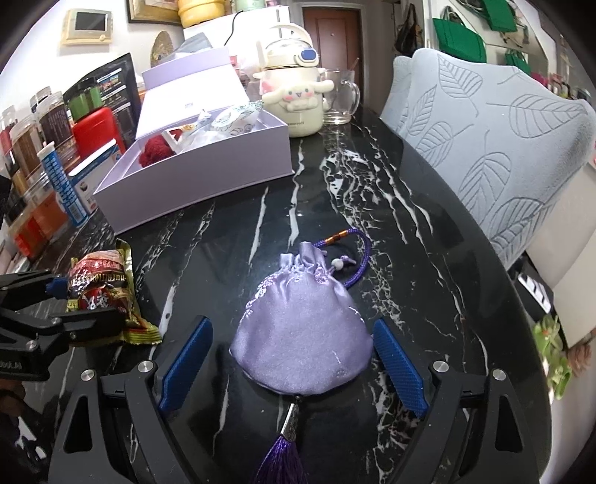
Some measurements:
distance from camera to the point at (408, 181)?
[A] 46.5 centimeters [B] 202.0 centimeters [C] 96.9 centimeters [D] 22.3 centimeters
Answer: D
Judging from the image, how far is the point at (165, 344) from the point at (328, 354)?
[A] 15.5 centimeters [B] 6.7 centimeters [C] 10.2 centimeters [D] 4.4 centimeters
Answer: C
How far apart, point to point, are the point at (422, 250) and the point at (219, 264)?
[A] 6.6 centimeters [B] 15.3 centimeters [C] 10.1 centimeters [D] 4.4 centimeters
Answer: B
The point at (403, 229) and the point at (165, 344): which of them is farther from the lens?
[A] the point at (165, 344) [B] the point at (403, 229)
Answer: B
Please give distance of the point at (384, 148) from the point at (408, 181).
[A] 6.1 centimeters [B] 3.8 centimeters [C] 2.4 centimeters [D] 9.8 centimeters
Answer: D
